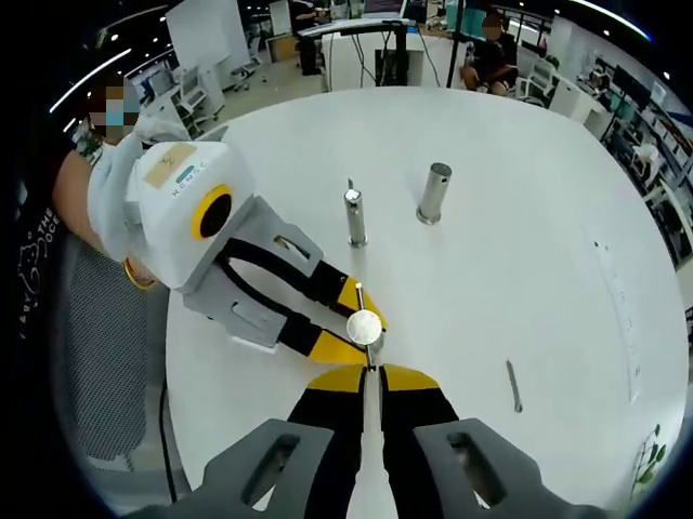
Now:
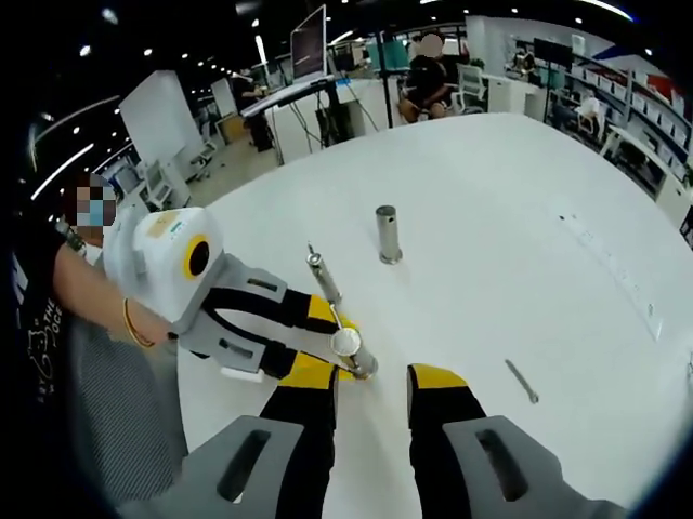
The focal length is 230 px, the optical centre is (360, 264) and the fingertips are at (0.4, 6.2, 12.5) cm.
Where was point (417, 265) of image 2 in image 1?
[452, 233]
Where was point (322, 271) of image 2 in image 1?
[358, 212]
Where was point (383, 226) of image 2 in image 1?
[433, 184]
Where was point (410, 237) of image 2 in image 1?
[453, 203]
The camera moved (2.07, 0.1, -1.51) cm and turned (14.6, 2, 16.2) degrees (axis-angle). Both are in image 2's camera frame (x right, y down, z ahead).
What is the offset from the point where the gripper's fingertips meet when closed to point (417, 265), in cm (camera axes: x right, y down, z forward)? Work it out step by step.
Match in image 1: (452, 233)
Lens distortion: too large to triangulate
Estimated depth ≈ 24.4 cm
Right of the camera ≈ 6.2 cm
Down from the camera ≈ 0.1 cm
From the fingertips = (right, down, depth) - fingertips = (6.2, 0.1, 24.4) - (0.4, 6.2, 12.5) = (5.8, -6.1, 11.9) cm
Between the fingers? no
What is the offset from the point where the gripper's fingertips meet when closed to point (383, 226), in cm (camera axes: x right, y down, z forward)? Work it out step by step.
Match in image 1: (433, 184)
Lens distortion: too large to triangulate
Estimated depth ≈ 21.8 cm
Right of the camera = (x - centre x) · depth / focal length = (383 - 360) · 21.8 / 230 = 2.2 cm
Down from the camera = (y - centre y) · depth / focal length = (226 - 264) · 21.8 / 230 = -3.6 cm
From the fingertips = (right, down, depth) - fingertips = (2.2, -3.6, 21.8) - (0.4, 6.2, 12.5) = (1.8, -9.8, 9.3) cm
Between the fingers? no
